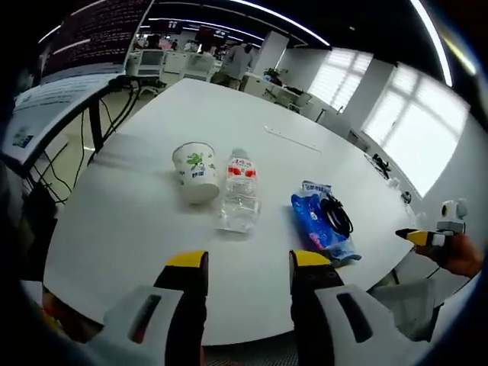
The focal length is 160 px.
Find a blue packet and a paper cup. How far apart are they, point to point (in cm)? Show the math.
Blue packet: at (320, 223), depth ≈ 28.9 cm
Paper cup: at (195, 171), depth ≈ 21.1 cm
Offset across the image ≈ 23.4 cm
Depth offset = 28.9 − 21.1 = 7.8 cm
Straight-line distance = √(offset across the image² + depth offset²) = √(23.4² + 7.8²) = 24.7 cm
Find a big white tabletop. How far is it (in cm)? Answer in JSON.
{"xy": [137, 206], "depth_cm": 19.6}
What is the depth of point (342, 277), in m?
0.233
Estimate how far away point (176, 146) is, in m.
0.325
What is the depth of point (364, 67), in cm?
225.6
